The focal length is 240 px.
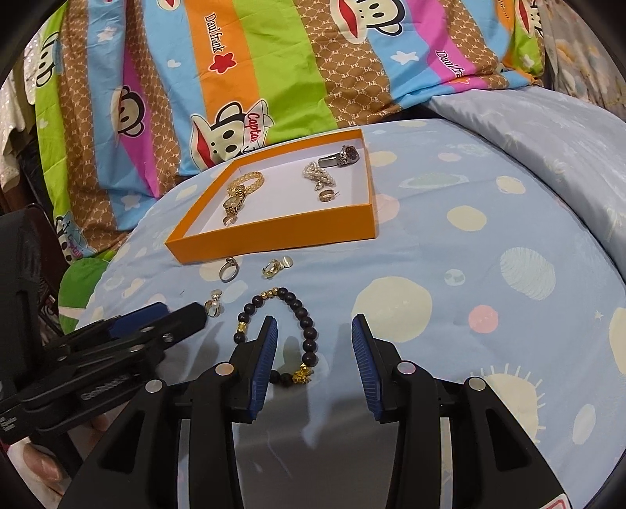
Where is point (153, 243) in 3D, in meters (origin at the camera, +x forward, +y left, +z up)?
(0.312, 0.248, 0.031)

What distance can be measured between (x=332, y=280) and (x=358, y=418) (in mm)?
93

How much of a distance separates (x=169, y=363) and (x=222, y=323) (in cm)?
5.9

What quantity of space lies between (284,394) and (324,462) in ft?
0.147

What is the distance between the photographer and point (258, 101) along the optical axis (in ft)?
1.461

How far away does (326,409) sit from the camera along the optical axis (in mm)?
109

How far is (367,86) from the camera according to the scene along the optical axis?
0.392 meters

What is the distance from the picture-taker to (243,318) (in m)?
0.161

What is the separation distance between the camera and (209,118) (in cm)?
45.1

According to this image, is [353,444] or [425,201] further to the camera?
[425,201]

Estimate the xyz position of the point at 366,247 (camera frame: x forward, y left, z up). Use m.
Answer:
(0.180, -0.039, 0.012)

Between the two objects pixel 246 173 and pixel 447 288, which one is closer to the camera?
pixel 447 288

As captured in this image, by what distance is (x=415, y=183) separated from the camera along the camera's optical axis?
8.77 inches

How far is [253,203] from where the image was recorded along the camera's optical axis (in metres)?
0.288

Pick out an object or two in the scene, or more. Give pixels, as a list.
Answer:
- dark beaded bracelet (308,325)
- pale blue pillow (548,149)

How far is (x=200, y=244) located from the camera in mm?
214

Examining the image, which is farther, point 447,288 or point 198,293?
point 198,293

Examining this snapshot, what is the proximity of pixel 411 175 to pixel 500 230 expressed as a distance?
0.387 feet
